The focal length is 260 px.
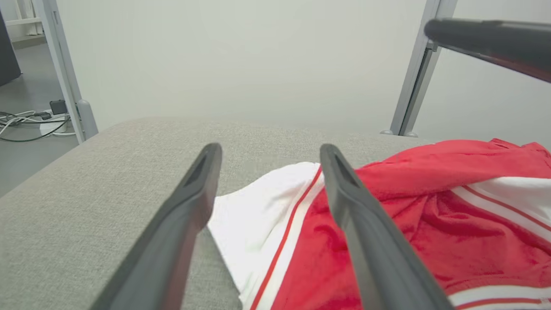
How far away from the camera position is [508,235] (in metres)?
0.217

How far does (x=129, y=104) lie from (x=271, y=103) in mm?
449

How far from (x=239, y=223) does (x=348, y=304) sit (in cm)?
10.8

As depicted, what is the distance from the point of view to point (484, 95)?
64.3 cm

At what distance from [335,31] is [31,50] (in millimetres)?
2993

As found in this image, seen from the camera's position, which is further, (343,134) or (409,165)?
(343,134)

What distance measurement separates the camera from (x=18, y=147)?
3.346 feet

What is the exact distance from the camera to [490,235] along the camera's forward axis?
21.9 centimetres

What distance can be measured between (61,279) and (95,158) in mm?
193

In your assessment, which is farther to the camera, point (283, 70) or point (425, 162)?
point (283, 70)

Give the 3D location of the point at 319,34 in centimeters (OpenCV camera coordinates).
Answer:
(11.0, -29.9, 61.6)

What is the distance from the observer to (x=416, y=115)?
0.700m

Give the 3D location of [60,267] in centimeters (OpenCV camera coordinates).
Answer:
(-17.5, 9.2, 21.2)

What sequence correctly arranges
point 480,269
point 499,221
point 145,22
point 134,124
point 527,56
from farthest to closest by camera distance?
point 145,22 > point 134,124 > point 499,221 > point 480,269 > point 527,56

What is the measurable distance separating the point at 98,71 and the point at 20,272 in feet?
2.354

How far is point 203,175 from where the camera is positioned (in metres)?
0.087

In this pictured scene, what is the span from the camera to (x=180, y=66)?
0.705 m

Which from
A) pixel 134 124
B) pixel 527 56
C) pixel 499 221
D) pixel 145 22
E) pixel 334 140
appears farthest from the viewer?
pixel 145 22

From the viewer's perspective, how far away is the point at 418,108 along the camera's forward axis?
687 mm

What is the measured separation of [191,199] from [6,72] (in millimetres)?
2201

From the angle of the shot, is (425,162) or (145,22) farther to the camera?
(145,22)

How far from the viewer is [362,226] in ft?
0.234

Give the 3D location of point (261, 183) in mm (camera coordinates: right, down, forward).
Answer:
(-14, 28, 261)
